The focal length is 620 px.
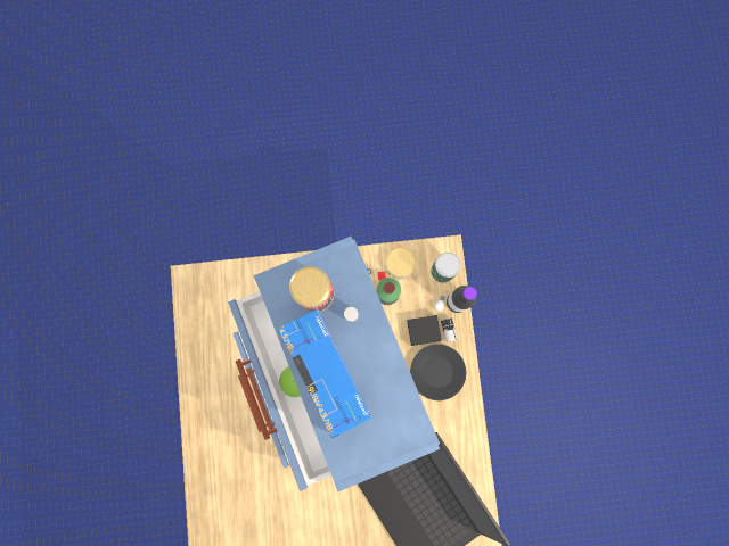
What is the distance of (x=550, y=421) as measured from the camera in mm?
2395

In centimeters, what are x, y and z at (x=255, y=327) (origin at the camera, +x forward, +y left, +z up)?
(120.8, 21.1, -10.5)

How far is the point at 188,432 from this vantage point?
1676 mm

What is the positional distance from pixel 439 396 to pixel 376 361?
0.611m

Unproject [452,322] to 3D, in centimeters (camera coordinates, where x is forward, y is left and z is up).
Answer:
(168.5, -23.9, -13.4)

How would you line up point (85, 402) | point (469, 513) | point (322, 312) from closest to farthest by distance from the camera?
point (322, 312) → point (469, 513) → point (85, 402)

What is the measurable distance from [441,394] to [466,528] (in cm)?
35.0

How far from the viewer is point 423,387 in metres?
1.675

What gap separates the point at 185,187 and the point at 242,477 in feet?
4.339

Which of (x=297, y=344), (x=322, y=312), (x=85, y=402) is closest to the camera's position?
(x=297, y=344)

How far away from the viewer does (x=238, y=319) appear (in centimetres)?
113.7

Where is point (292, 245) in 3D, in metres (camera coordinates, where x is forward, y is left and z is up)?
(2.503, 0.291, 0.112)

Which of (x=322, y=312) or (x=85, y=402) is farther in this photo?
(x=85, y=402)

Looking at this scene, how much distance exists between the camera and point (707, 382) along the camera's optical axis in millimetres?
2410

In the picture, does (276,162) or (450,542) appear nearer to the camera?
(450,542)

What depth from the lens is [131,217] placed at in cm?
252.5

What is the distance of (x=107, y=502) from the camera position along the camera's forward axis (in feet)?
7.777

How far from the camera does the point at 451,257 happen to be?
63.48 inches

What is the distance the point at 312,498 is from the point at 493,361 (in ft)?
3.422

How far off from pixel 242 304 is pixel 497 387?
1.511 meters

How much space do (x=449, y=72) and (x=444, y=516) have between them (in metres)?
1.777

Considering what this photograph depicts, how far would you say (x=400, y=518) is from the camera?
162.8 centimetres

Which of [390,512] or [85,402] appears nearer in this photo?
[390,512]
